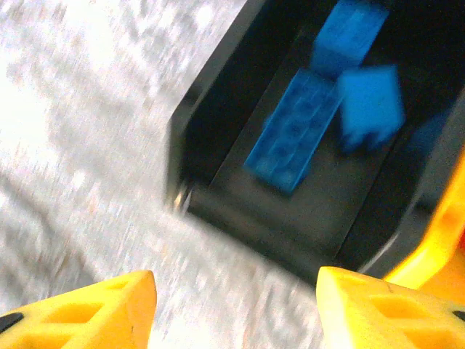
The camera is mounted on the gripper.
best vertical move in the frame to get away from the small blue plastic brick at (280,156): down
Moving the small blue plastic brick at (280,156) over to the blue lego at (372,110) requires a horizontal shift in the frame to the right.
